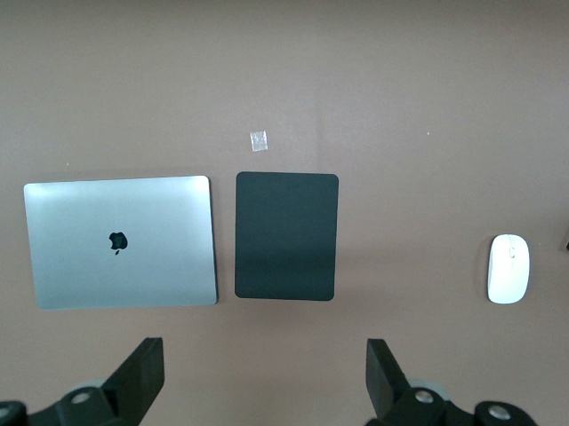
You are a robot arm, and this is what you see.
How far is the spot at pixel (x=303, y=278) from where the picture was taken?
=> 0.559 meters
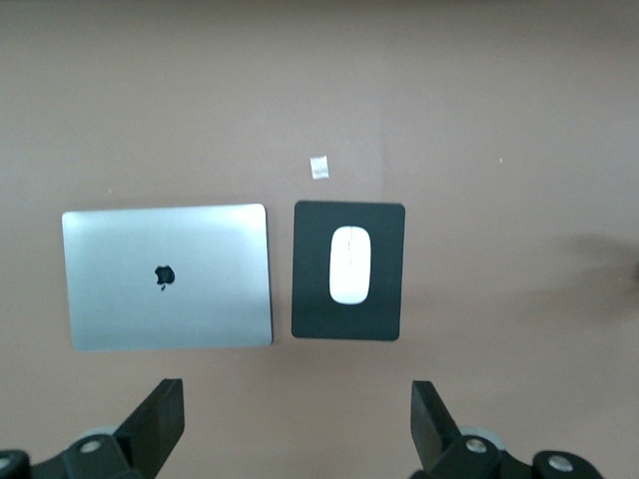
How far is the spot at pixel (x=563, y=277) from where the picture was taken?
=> 0.567 meters
